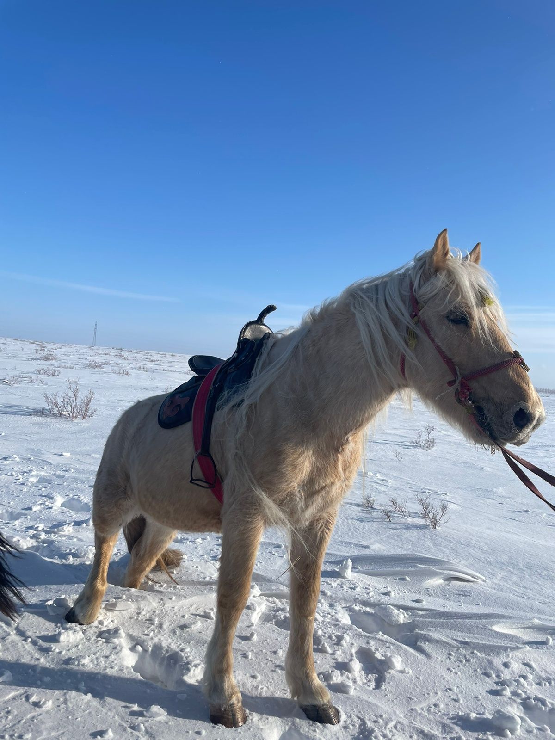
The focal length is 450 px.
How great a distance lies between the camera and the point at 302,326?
251cm

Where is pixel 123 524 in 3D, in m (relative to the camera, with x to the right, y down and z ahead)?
(-1.05, 1.05, 3.07)

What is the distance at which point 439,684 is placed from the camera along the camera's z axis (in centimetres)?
245

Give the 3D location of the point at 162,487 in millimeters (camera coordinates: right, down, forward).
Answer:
(-678, 691, 2658)

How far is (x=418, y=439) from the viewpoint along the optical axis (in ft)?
30.9

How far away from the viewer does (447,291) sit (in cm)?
205

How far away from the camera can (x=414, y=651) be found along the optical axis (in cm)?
270

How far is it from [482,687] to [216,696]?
4.72 feet

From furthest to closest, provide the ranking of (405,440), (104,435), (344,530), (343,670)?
1. (405,440)
2. (104,435)
3. (344,530)
4. (343,670)

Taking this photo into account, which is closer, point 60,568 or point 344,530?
point 60,568

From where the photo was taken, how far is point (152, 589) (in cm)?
332

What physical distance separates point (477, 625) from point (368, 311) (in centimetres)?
230

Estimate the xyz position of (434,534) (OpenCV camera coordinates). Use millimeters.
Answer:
(1607, 1687, 4613)

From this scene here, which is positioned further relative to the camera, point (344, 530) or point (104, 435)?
point (104, 435)

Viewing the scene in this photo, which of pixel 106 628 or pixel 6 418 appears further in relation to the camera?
pixel 6 418

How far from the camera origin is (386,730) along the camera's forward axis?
2076 millimetres

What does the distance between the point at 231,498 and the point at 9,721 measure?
124 centimetres

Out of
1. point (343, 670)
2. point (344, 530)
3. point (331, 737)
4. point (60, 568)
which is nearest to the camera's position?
point (331, 737)

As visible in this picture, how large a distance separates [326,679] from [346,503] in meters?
3.14

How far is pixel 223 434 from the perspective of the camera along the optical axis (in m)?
2.40

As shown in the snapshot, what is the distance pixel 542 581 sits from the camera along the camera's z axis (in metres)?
3.59

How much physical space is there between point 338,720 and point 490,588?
192 cm

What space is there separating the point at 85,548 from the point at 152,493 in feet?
4.70
